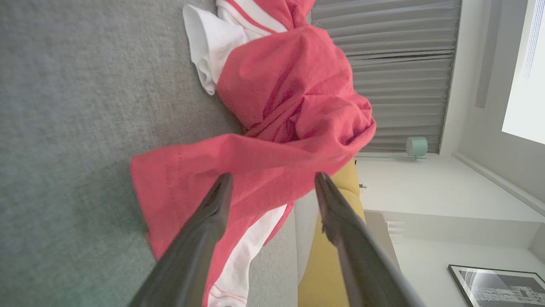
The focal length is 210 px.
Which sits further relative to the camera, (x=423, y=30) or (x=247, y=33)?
(x=423, y=30)

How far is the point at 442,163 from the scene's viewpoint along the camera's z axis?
2.91 metres

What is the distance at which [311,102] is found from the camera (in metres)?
0.14

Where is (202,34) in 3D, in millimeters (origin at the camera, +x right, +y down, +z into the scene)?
(-43, -79, 126)

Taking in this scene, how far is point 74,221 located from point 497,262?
8.326 ft

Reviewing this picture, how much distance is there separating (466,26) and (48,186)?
4.17m

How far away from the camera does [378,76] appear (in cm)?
318.1

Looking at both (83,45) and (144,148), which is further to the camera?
(144,148)

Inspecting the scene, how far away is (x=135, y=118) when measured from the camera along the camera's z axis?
0.10 metres

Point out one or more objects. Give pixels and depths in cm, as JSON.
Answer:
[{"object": "garment", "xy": [280, 106], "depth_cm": 15.4}]

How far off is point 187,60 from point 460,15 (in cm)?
407.6

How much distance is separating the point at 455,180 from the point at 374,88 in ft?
5.61

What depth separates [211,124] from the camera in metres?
0.15

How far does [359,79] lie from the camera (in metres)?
3.26

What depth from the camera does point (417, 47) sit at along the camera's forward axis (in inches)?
114.98

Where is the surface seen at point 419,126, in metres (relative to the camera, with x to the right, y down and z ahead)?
(2.334, -0.583, 3.261)

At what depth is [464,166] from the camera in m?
2.77
